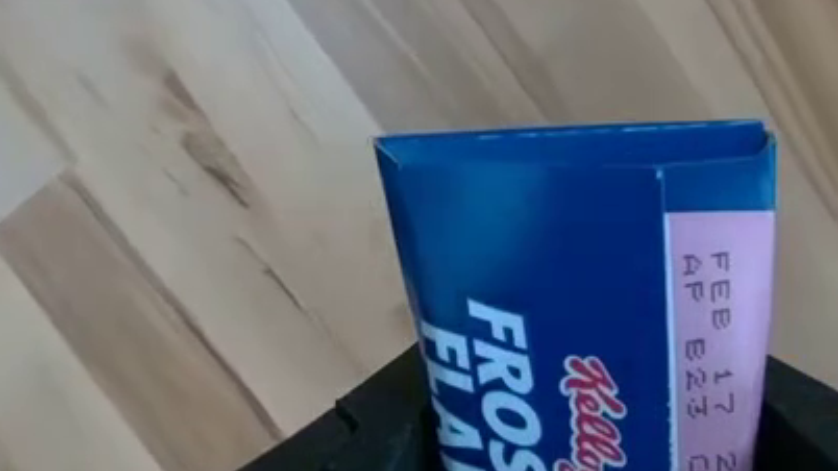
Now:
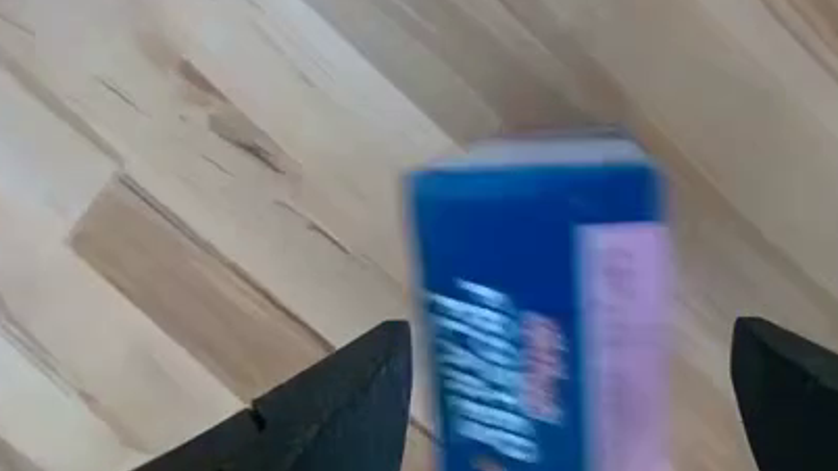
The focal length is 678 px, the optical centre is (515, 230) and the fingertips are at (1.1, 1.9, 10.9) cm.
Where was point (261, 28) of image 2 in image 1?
[260, 51]
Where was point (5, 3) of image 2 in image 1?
out of view
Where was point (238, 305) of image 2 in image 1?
[166, 341]
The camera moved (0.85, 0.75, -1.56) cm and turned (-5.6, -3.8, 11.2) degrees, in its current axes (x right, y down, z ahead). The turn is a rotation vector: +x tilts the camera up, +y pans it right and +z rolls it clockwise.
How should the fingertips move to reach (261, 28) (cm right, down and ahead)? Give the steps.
Match in image 1: (260, 51)
Lens distortion: small
With the camera's turn undone = (260, 51) rotated by (5.6, 3.8, -11.2) degrees = (268, 33)
Shift in x = 268 - 261 = 7 px, too small to triangulate
Depth ≈ 23.2 cm
Right of the camera = (x - centre x) · depth / focal length = (261 - 515) · 23.2 / 678 = -8.7 cm
Down from the camera = (y - centre y) · depth / focal length = (28 - 230) · 23.2 / 678 = -6.9 cm
Offset = (right, down, depth) - fingertips = (-8.7, -6.9, 23.2) - (1.1, 1.9, 10.9) = (-9.8, -8.8, 12.3) cm
Between the fingers? no
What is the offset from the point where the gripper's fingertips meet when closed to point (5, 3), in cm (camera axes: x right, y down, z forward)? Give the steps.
Match in image 1: out of view, so can't triangulate
Depth ≈ 23.9 cm
Right of the camera ≈ -18.3 cm
Down from the camera ≈ -8.1 cm
Offset = (right, down, depth) - fingertips = (-18.3, -8.1, 23.9) - (1.1, 1.9, 10.9) = (-19.4, -10.0, 13.0) cm
Between the fingers? no
